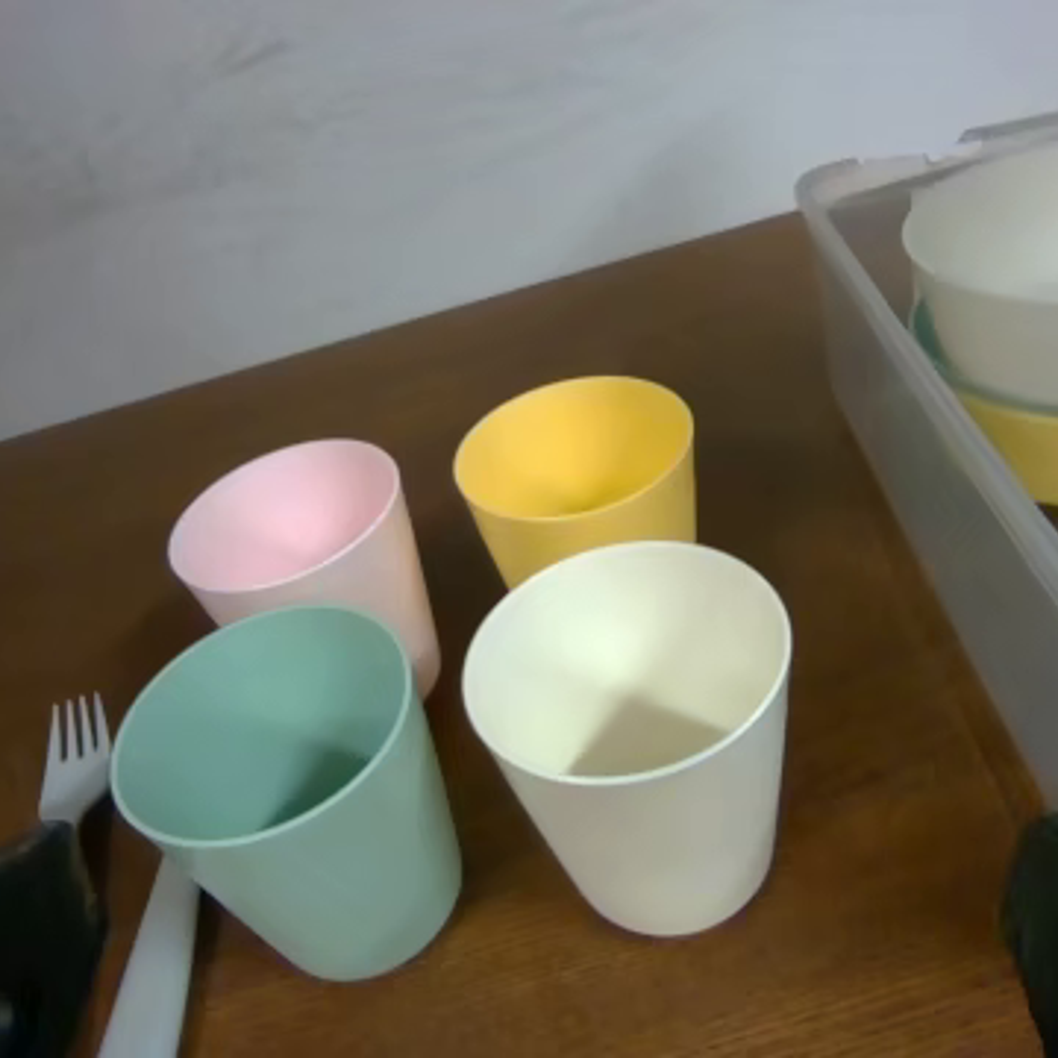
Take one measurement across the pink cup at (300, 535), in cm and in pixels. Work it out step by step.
Real size ≈ 8.0 cm
Opposite edges: (196, 499), (420, 578)
Apparent size = sqrt((420 - 196)^2 + (578 - 499)^2) = 238 px
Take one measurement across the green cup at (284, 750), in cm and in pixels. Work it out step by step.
Real size ≈ 10.0 cm
Opposite edges: (180, 658), (453, 898)
Apparent size = sqrt((453 - 180)^2 + (898 - 658)^2) = 363 px
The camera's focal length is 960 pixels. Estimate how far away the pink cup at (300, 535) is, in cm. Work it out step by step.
Distance = focal length * real size / apparent size = 960 * 8.0 / 238 = 32.3 cm
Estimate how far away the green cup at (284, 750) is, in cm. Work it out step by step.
Distance = focal length * real size / apparent size = 960 * 10.0 / 363 = 26.4 cm
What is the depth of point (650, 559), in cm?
25.1
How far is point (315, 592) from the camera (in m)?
0.279
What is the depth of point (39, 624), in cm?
43.7
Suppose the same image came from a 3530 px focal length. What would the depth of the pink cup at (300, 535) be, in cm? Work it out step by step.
Distance = focal length * real size / apparent size = 3530 * 8.0 / 238 = 118.7 cm
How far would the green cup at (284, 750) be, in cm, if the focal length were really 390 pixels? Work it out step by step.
Distance = focal length * real size / apparent size = 390 * 10.0 / 363 = 10.7 cm
